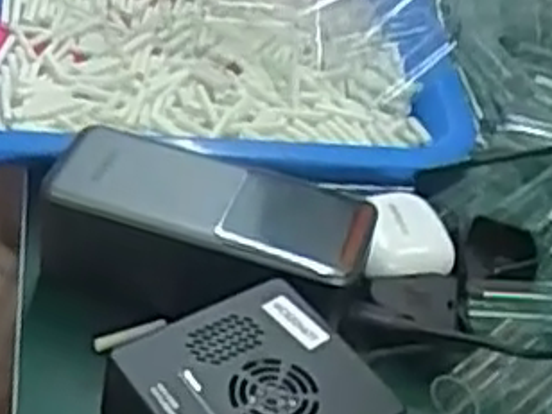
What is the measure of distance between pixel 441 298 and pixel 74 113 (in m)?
0.196

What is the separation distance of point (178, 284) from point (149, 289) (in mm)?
13

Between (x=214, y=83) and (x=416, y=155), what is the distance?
10.8 cm

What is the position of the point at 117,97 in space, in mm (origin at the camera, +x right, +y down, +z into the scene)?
(-79, -54, 528)

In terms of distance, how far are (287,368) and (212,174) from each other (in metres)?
0.112

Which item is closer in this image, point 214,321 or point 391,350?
point 214,321

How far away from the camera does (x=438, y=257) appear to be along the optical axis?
46.4cm

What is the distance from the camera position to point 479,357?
0.423m

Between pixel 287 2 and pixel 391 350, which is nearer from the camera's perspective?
pixel 391 350

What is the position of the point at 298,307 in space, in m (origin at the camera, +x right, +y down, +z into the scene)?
(0.008, 0.036, 0.384)

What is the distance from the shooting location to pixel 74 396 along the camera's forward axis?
438 mm

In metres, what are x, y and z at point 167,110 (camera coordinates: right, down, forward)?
(-0.053, -0.047, 0.521)

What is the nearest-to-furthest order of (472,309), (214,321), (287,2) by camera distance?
1. (214,321)
2. (472,309)
3. (287,2)

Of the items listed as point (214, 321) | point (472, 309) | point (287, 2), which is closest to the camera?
point (214, 321)

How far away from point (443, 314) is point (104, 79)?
21.2 centimetres

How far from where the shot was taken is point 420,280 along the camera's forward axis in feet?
1.482

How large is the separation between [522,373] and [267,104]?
191 millimetres

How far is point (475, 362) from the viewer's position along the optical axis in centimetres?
42.4

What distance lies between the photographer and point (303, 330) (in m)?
0.379

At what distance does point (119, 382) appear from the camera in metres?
0.358

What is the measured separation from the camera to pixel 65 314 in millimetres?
443

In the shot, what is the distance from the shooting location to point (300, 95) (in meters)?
0.544
